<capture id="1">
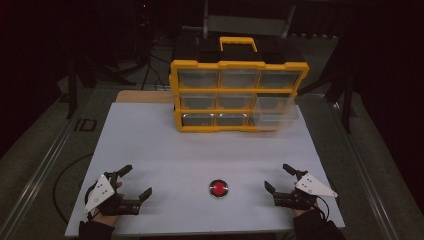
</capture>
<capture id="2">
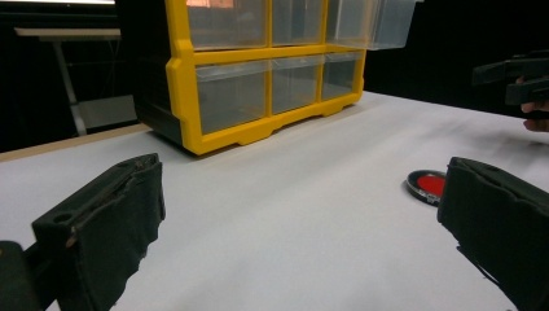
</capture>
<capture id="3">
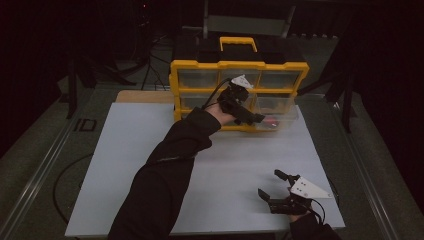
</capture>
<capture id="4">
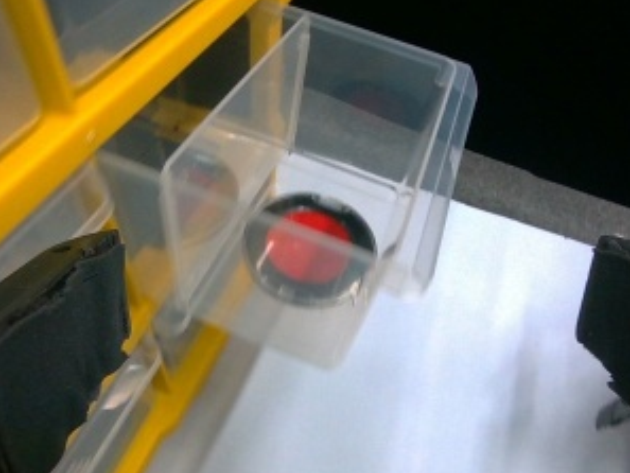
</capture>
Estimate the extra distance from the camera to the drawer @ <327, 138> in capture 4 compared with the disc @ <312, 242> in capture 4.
Around 0.099 meters, I think.
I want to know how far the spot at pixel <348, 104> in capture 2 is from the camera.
0.549 meters from the camera.
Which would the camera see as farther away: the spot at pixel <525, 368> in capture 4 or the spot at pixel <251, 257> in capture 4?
The spot at pixel <525, 368> in capture 4 is further.
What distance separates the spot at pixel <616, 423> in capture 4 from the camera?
I'd estimate 0.309 meters.
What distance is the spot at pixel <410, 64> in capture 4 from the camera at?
Estimated at 0.197 meters.
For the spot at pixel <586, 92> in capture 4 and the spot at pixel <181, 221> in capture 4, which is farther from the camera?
It's the spot at pixel <586, 92> in capture 4.
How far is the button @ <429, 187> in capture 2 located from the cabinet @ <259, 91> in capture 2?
Somewhere around 0.239 meters.
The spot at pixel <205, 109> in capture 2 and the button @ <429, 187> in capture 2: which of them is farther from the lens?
The spot at pixel <205, 109> in capture 2 is deeper.
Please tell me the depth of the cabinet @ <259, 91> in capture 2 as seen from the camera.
It's about 0.389 meters away.
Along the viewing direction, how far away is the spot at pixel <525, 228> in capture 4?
Roughly 0.411 meters from the viewpoint.
